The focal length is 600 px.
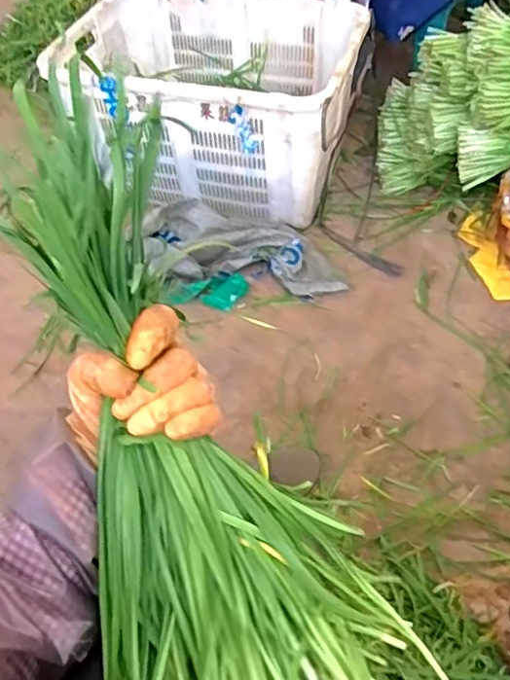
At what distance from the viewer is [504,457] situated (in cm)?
106.0

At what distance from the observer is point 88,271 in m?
0.349

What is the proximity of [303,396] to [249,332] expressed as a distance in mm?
216

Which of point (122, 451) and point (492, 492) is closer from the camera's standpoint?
point (122, 451)

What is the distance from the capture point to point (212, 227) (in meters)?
1.352

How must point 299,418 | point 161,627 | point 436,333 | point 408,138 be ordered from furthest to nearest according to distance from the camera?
point 408,138 > point 436,333 > point 299,418 > point 161,627

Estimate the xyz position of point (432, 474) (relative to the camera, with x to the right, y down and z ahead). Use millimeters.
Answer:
(312, 236, 1051)

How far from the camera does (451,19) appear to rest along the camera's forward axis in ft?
5.540

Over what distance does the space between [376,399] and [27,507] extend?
88.2 cm

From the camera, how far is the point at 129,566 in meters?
0.366

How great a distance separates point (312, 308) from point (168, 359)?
0.998 m

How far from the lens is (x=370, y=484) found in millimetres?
1026

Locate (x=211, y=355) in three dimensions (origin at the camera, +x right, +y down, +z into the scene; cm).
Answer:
(-9.6, 3.4, 132.0)

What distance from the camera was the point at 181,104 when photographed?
1.262m

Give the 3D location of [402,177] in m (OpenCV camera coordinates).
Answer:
(0.383, -0.422, 1.554)

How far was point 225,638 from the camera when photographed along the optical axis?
14.03 inches

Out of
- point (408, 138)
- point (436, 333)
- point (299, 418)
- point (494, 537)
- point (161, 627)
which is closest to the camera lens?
point (161, 627)

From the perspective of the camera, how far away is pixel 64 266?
344 millimetres

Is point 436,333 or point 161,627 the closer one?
point 161,627

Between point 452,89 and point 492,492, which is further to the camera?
point 452,89

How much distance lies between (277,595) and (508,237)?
1255 mm

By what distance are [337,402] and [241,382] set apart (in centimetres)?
20.1

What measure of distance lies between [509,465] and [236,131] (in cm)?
86.0
